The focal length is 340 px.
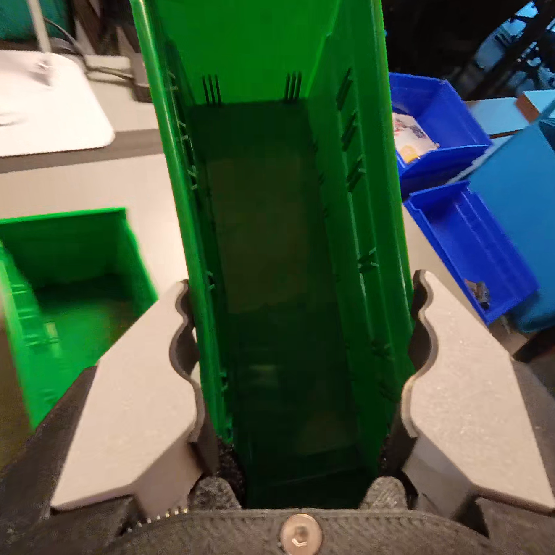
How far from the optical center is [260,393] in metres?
0.208

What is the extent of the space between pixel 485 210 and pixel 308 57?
682 millimetres

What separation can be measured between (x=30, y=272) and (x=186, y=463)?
1.174 ft

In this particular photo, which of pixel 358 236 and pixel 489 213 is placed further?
pixel 489 213

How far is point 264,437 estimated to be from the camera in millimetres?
203

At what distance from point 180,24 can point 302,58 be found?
0.227ft

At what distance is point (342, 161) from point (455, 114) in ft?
2.772

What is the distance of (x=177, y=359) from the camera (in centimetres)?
9.2

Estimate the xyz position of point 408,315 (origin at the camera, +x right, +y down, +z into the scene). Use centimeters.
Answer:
(5.8, 1.7, 14.3)

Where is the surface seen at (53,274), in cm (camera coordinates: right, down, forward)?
(-22.7, 0.0, 36.5)

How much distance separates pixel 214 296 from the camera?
0.162 meters

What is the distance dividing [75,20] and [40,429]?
7.741ft

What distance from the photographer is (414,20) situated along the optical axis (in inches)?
76.14

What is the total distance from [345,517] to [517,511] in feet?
0.099

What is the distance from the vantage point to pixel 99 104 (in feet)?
1.688

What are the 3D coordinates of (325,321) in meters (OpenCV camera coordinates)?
(0.033, 0.030, 0.220)

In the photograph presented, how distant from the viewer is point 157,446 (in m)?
0.066

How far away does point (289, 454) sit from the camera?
0.202 meters

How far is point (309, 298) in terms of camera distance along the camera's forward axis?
0.222 m
